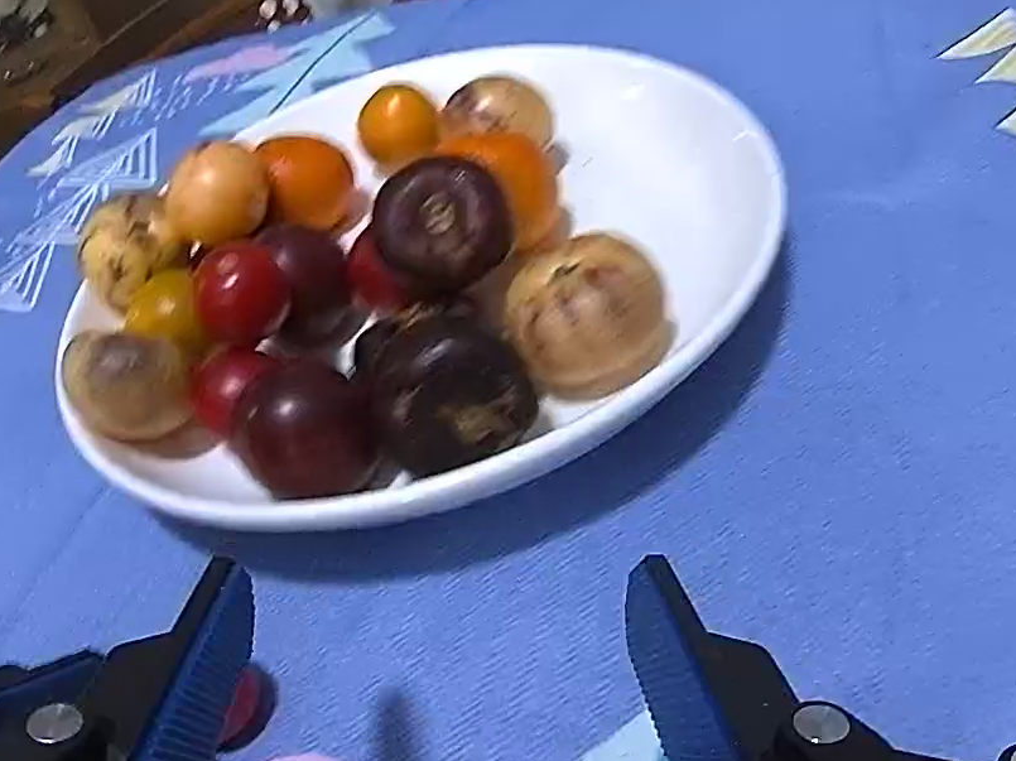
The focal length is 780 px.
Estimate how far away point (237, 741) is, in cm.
17.6
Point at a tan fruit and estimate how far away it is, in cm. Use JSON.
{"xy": [588, 319], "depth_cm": 18.9}
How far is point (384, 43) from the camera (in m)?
0.452
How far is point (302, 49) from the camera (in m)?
0.488
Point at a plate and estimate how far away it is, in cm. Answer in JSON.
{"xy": [673, 165], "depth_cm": 26.9}
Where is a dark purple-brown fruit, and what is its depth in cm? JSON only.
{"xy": [441, 229], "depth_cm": 21.5}
